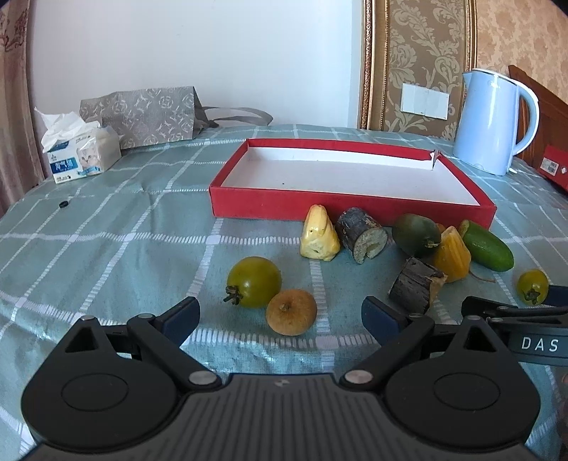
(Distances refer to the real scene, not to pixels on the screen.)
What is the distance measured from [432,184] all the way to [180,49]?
78.7 centimetres

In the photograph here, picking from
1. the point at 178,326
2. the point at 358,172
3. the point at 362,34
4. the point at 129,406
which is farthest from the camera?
the point at 362,34

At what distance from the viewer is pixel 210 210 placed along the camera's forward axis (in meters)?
0.28

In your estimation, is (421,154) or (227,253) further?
(421,154)

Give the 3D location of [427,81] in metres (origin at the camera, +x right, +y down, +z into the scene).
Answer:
(0.441, -0.468, 0.611)

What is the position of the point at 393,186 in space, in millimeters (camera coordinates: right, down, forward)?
(151, -67, 329)

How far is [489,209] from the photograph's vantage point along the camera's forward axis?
0.22 meters

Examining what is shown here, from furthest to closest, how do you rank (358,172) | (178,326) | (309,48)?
(309,48) → (358,172) → (178,326)

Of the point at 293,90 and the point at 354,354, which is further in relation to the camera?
the point at 293,90

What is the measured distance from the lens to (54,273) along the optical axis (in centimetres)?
18.9

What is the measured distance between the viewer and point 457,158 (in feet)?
1.63

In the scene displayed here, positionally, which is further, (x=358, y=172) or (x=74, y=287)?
(x=358, y=172)

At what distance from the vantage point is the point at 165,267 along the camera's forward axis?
20.3 centimetres

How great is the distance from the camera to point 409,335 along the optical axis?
76 mm

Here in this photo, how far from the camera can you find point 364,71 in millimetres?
603

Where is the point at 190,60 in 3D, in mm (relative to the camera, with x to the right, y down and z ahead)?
(-279, -541, 653)

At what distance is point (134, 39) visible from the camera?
58.1cm

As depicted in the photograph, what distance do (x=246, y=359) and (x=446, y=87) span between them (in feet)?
2.94

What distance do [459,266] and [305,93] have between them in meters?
0.73

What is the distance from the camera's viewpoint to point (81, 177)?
0.39 metres

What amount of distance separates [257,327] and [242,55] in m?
0.79

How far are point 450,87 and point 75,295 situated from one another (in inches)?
38.63

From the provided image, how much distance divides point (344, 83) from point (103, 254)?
787 mm
